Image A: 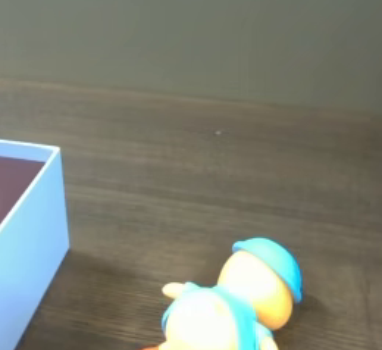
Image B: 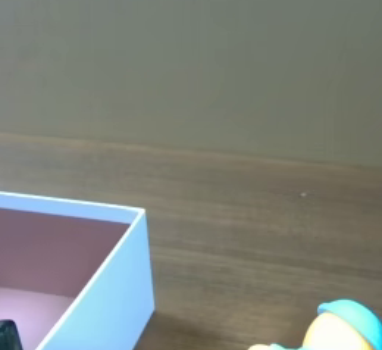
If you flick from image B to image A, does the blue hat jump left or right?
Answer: left
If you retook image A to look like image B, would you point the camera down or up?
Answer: up
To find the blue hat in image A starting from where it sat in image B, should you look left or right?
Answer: left
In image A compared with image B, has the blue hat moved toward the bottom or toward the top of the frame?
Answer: toward the top
